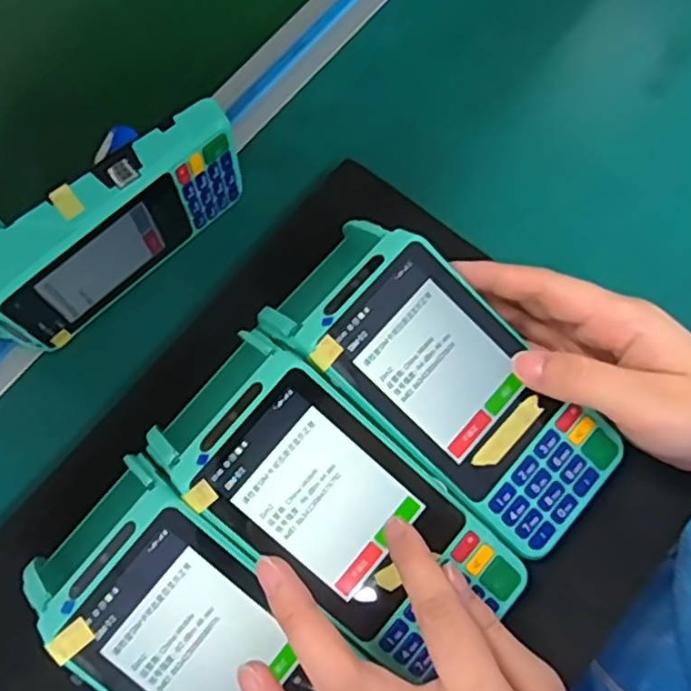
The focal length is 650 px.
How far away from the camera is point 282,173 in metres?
0.387

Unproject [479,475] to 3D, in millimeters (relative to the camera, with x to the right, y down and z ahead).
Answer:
(59, 58, 291)

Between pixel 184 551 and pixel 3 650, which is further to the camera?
pixel 3 650

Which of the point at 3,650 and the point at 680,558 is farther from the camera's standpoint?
the point at 680,558

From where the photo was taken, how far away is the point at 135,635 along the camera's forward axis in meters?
0.251

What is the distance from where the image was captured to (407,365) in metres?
0.290

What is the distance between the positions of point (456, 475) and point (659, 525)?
0.115 meters

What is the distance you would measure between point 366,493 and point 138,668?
11.4cm

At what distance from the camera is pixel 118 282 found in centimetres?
34.7

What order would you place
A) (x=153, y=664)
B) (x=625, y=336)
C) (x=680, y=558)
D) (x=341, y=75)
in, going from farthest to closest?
(x=680, y=558) → (x=341, y=75) → (x=625, y=336) → (x=153, y=664)

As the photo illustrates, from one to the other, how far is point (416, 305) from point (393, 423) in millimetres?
54

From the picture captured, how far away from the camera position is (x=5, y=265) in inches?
11.08

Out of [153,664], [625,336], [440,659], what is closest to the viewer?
[440,659]

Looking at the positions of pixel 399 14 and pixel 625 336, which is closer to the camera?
pixel 625 336

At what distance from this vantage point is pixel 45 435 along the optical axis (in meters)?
0.354

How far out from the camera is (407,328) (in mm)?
291

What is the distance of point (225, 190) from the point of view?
1.174ft

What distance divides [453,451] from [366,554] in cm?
5.9

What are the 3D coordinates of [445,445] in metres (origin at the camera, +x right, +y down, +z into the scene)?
(0.044, 0.044, 0.290)

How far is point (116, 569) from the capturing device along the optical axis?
0.829 feet

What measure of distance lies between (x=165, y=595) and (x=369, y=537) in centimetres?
8.7

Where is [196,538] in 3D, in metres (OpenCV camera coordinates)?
(-0.060, 0.079, 0.260)

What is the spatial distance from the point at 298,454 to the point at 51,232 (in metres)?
0.150
